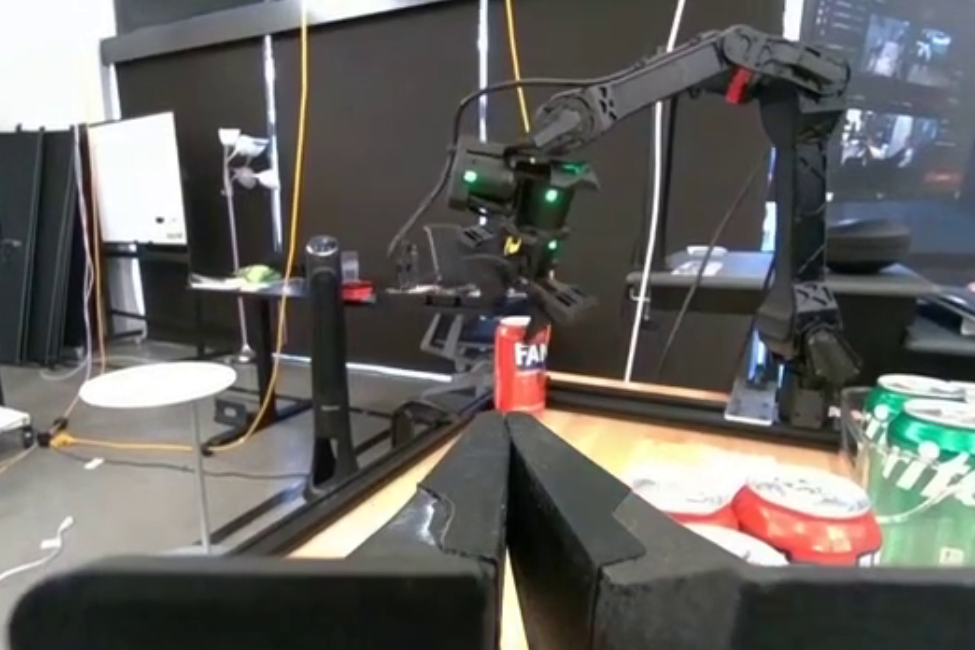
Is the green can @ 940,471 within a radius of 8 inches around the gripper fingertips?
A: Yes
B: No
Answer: B
